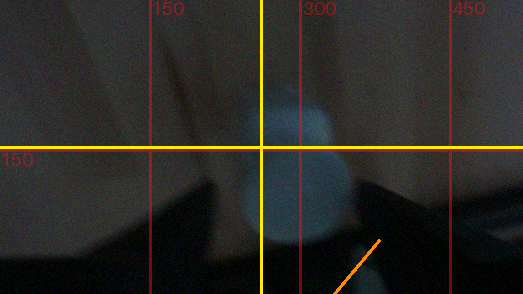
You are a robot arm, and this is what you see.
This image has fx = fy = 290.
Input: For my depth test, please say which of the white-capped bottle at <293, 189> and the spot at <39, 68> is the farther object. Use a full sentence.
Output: From the camera's viewpoint, the farther of the white-capped bottle at <293, 189> and the spot at <39, 68> is the spot at <39, 68>.
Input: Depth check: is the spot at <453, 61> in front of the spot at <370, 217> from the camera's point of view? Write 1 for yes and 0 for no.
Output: 0
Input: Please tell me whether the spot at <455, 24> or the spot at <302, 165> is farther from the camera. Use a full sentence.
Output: As for the spot at <455, 24> and the spot at <302, 165>, the farther away is the spot at <455, 24>.
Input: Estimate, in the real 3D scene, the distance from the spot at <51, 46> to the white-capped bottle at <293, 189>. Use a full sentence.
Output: A straight line from the spot at <51, 46> to the white-capped bottle at <293, 189> would be 145 millimeters long.
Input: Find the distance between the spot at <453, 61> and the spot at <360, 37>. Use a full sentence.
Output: A string stretched from the spot at <453, 61> to the spot at <360, 37> would measure 62 millimeters.
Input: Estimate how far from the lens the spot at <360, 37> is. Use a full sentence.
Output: The camera sees the spot at <360, 37> at a depth of 164 millimeters.
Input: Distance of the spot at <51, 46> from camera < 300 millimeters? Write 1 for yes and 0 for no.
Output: 1
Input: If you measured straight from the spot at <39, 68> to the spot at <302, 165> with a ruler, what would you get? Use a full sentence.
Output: The spot at <39, 68> and the spot at <302, 165> sit about 149 millimeters from each other.
